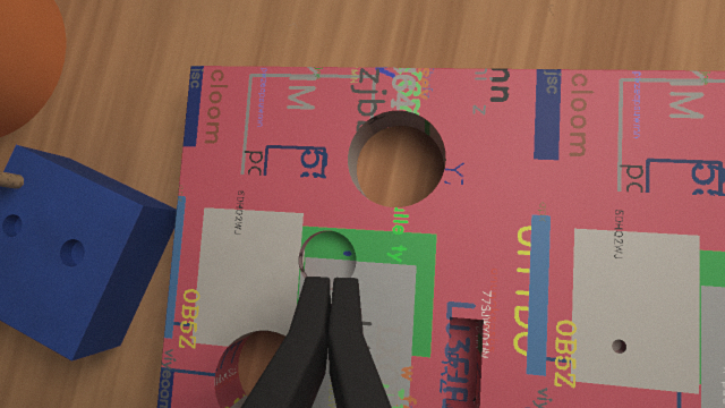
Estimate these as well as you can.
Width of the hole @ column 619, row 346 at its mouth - 0.2 inches
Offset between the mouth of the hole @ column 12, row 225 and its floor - 0.2 inches
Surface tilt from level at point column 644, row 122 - 0°
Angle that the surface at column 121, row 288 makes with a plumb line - 0°
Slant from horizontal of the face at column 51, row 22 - 86°
